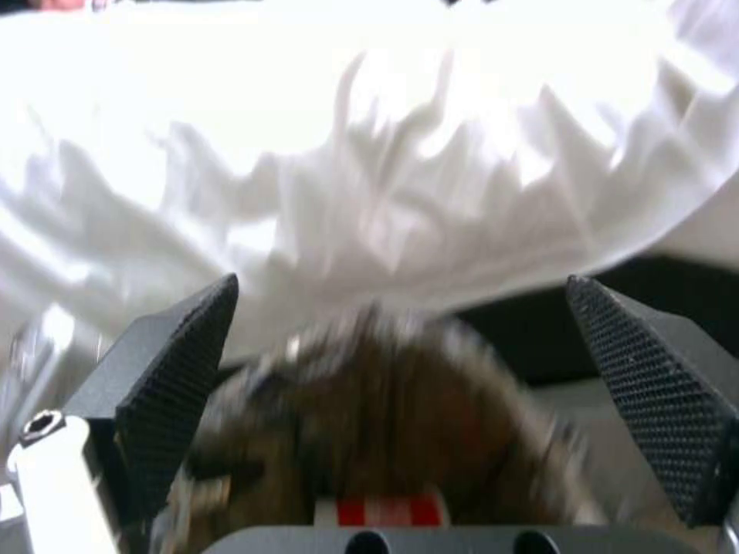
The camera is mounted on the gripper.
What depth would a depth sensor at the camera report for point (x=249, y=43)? About 0.337m
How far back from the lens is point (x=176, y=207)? About 0.346m
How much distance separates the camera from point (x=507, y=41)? About 0.331m
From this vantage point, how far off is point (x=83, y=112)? About 0.314m
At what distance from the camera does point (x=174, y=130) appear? About 0.335m
